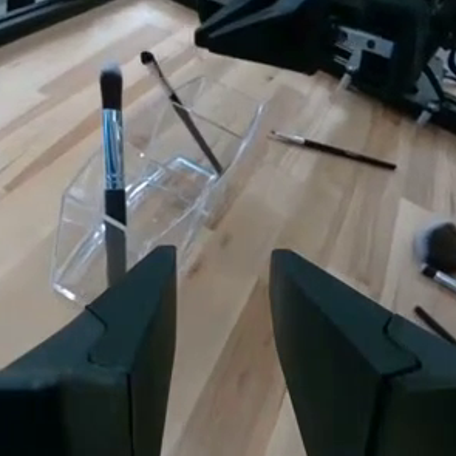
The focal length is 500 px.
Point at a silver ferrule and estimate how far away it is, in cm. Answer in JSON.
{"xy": [110, 115], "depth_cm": 28.2}
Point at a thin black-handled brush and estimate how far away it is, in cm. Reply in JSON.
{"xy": [447, 254], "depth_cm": 41.8}
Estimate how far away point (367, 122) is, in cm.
58.1
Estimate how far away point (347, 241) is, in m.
0.41
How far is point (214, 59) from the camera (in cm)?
59.8
